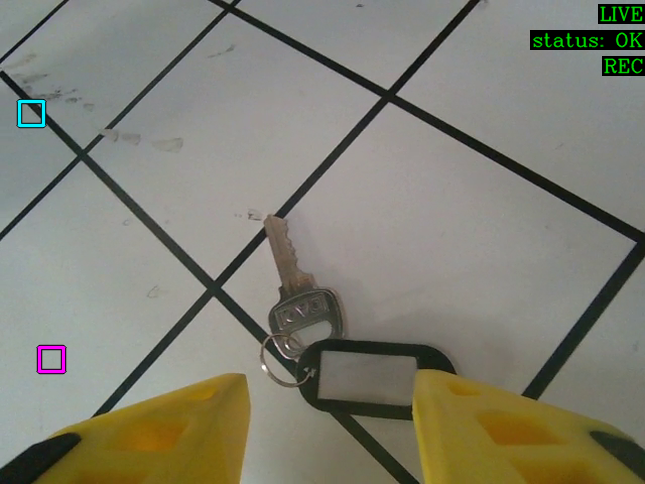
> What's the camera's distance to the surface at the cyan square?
Roughly 7.9 inches.
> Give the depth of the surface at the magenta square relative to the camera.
Roughly 6.0 inches.
